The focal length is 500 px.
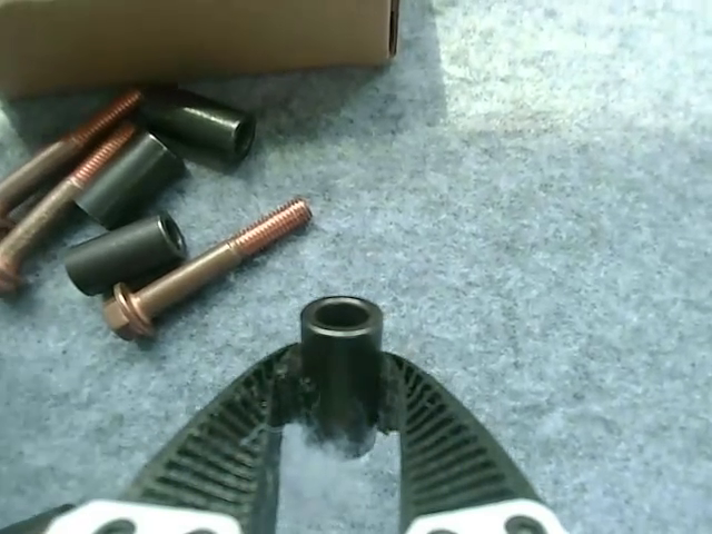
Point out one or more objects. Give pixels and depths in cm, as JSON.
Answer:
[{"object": "sleeve", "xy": [342, 335], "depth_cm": 10.6}]

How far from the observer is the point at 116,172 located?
6.64 inches

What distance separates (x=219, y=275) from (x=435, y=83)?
0.105 meters

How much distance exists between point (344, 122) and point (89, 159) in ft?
0.297

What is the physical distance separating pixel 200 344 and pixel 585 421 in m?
0.131

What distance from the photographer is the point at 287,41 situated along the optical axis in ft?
0.553

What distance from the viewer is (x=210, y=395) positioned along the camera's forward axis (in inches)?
6.66

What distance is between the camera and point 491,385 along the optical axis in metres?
0.169

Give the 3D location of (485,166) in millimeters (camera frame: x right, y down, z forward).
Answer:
(42, -37, 182)

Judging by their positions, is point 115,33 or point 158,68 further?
point 158,68

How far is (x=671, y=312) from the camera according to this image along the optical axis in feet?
0.564

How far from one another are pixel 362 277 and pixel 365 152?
0.151ft

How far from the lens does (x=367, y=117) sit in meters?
0.186

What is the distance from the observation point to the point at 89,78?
178mm

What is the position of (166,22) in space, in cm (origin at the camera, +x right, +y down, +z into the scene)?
(-6.2, -7.4, 15.3)

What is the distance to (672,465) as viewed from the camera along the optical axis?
0.534ft

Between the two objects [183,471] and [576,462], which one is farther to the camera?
[576,462]
